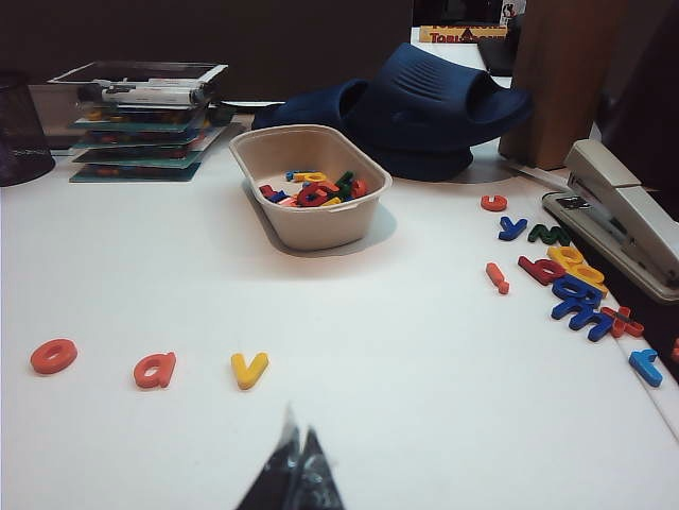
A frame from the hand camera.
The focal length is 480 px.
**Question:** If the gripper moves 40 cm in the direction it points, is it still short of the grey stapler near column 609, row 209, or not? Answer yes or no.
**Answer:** no

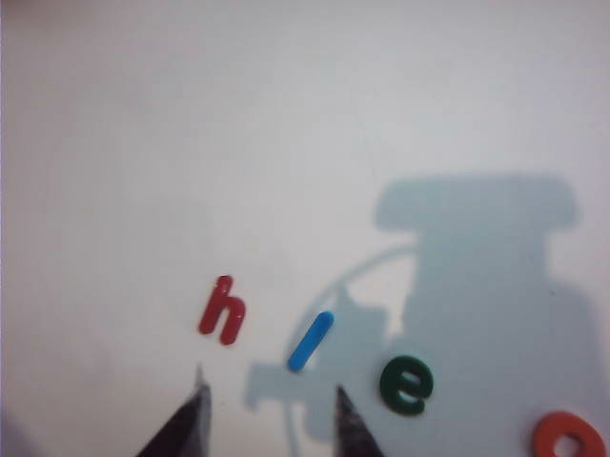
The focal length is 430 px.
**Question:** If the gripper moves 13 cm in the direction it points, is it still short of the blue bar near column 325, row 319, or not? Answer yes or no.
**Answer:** no

